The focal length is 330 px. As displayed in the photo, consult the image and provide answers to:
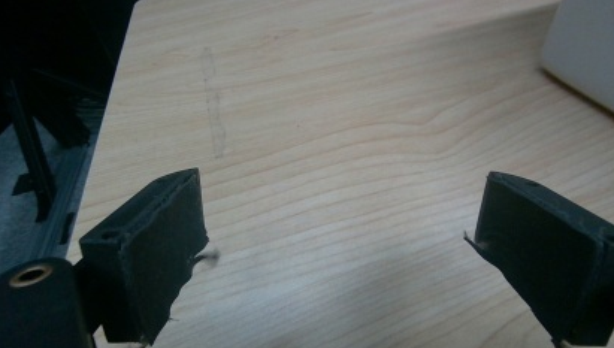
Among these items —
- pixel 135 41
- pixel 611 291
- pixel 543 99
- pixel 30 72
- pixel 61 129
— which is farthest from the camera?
pixel 61 129

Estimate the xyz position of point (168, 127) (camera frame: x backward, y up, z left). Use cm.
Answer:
(-21.9, 3.1, 9.3)

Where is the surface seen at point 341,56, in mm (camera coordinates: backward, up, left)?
(-255, 93, -27)

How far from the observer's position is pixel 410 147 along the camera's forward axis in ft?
0.58

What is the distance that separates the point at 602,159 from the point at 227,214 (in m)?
0.19

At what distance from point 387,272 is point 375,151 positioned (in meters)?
0.07

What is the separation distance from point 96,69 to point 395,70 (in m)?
1.09

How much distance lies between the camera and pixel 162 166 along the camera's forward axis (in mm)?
193

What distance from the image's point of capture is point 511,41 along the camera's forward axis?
241 mm

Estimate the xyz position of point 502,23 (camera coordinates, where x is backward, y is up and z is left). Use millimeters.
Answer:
(-261, 123, -159)

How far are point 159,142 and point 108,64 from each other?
990 millimetres

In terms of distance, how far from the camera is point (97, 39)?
3.073 feet

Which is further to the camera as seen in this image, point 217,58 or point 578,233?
point 217,58

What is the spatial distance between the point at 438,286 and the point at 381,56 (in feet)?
0.60

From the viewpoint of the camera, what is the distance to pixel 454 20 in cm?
27.3

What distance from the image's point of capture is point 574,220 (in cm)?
6.7

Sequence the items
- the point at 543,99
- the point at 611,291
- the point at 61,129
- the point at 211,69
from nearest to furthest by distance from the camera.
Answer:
the point at 611,291 → the point at 543,99 → the point at 211,69 → the point at 61,129

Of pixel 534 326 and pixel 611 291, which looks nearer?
pixel 611 291

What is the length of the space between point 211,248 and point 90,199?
0.09 meters

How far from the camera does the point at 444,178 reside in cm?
16.1

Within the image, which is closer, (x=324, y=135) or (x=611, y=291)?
(x=611, y=291)

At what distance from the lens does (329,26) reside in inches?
11.54

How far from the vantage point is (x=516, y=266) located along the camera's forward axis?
82 millimetres
